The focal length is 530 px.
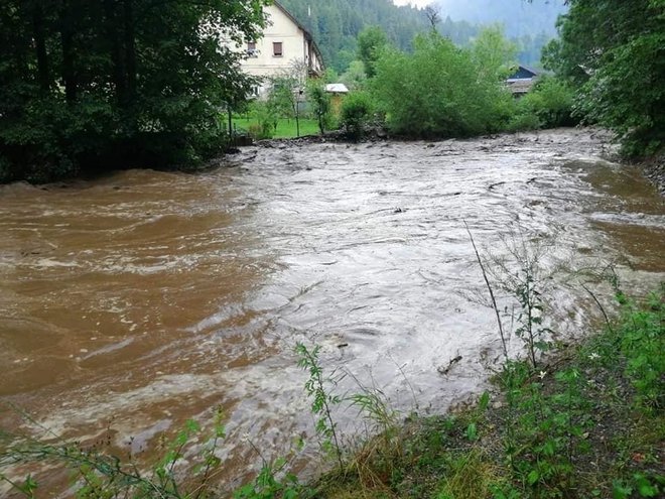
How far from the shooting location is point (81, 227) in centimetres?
948

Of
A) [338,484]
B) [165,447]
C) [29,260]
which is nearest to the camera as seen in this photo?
[338,484]

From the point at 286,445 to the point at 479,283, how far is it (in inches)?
139

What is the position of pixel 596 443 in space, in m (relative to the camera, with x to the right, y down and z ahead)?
(1.29, 0.95, 2.57)

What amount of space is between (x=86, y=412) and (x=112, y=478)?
68.9 inches

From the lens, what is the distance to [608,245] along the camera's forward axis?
24.3 feet

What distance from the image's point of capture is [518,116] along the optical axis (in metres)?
31.7

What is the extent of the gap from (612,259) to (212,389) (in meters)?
5.37

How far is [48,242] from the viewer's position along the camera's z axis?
27.5 feet

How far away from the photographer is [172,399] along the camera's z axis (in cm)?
380

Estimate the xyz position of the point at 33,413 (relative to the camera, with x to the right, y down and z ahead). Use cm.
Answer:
(-207, 114, 365)

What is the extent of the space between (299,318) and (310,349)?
0.66m

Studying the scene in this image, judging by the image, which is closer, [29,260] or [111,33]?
[29,260]

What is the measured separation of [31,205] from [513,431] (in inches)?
464

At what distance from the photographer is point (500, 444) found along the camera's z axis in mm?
2771

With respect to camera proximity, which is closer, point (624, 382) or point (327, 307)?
point (624, 382)

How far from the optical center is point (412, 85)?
28312mm

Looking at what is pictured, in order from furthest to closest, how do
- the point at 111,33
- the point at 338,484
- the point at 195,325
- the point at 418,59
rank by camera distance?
the point at 418,59, the point at 111,33, the point at 195,325, the point at 338,484

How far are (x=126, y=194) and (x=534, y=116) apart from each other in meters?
26.7

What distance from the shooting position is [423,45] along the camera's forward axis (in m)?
29.8

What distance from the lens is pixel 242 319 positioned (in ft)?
17.2

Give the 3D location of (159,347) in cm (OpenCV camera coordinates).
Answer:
(-152, 86, 462)

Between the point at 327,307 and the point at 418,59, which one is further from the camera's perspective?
the point at 418,59
